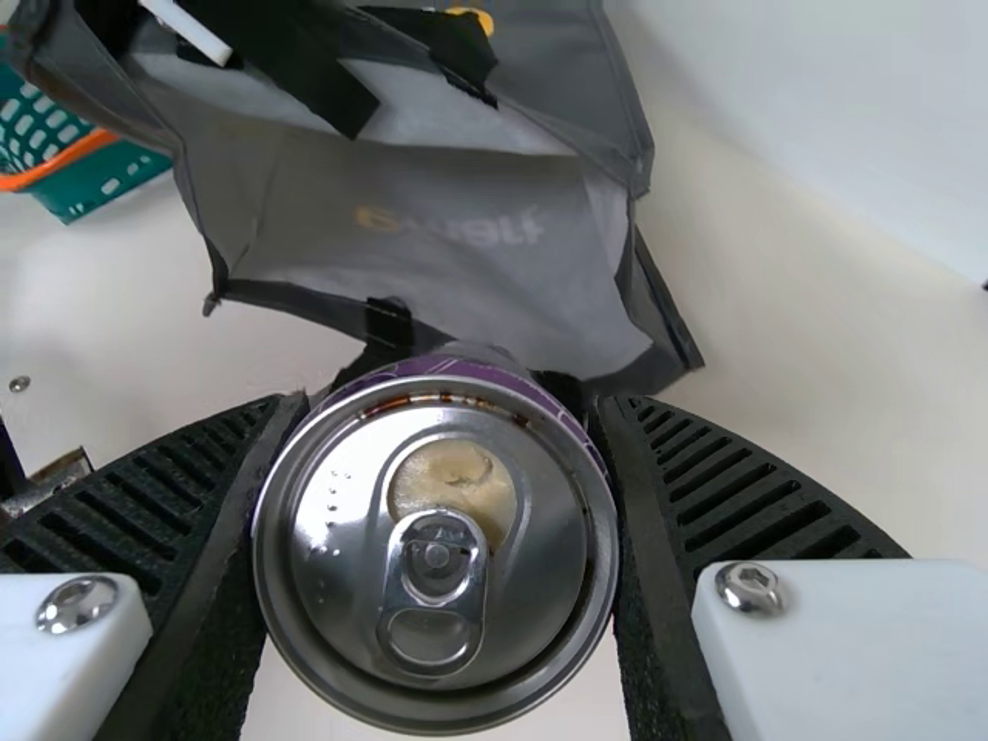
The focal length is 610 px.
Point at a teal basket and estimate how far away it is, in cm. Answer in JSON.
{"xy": [101, 169], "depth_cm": 52.8}
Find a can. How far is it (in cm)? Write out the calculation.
Pixel: (437, 517)
Edges: (261, 606), (608, 490)
Size in the image = √((608 - 261)² + (606 - 490)²) = 366 px
Actual size ≈ 5.4 cm
Distance = focal length × actual size / size in the image = 610 × 5.4 / 366 = 9.0 cm
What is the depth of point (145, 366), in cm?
45.2
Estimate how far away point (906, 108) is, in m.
0.40
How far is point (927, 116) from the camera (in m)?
0.39
